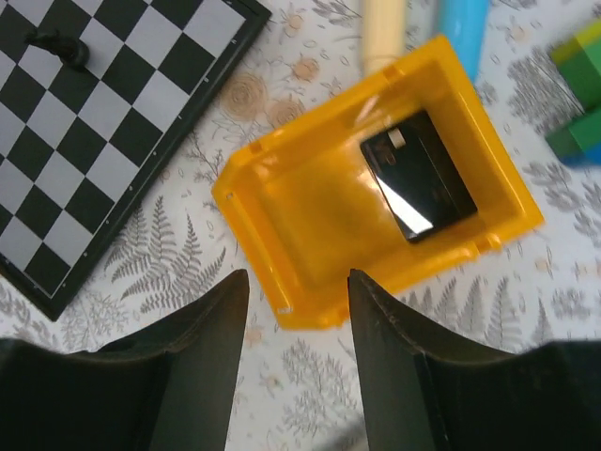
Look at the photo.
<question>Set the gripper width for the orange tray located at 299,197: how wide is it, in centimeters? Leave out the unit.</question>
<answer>11.5</answer>
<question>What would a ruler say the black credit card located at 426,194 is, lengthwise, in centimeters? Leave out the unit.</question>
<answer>8.3</answer>
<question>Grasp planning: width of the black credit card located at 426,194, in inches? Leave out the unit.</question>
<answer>2.1</answer>
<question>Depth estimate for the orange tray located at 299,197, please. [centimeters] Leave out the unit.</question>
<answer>29.8</answer>
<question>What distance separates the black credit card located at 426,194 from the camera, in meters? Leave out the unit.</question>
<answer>0.274</answer>
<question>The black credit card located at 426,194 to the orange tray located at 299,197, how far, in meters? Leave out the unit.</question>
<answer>0.098</answer>
